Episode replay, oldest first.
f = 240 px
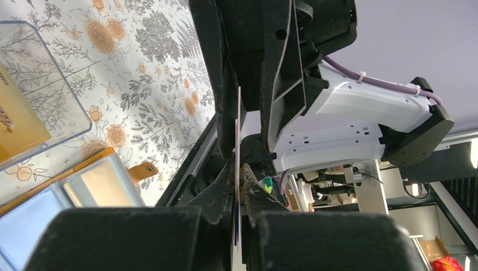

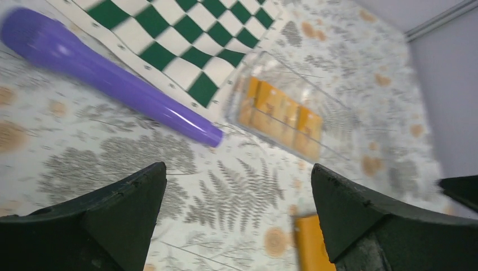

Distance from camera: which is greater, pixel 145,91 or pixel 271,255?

pixel 271,255

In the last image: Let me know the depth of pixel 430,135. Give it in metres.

0.729 m

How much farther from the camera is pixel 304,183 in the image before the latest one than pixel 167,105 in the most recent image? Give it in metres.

1.239 m

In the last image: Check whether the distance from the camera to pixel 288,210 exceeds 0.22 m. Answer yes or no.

yes

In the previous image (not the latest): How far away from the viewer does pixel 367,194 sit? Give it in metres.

1.044 m

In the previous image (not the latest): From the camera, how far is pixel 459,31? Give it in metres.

0.593 m

